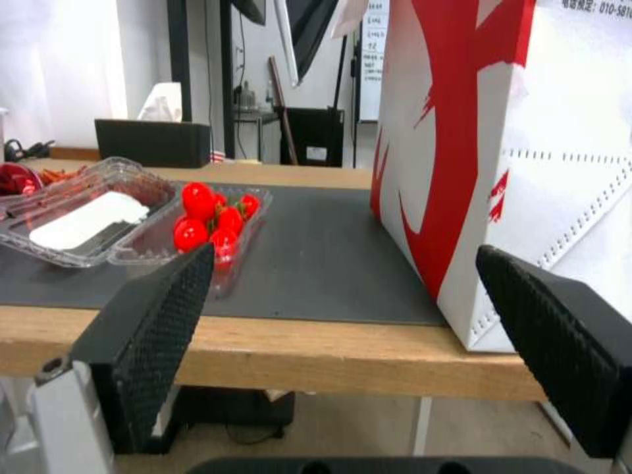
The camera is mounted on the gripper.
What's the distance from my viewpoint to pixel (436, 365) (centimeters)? roughly 18.3 cm
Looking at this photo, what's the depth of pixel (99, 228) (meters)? roughly 0.312 m
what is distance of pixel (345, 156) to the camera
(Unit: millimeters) roughly 2767 mm
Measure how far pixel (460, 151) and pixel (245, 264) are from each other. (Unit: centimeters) roughly 18.6 cm
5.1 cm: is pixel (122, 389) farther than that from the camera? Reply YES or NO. YES
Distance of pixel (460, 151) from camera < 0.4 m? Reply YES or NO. YES
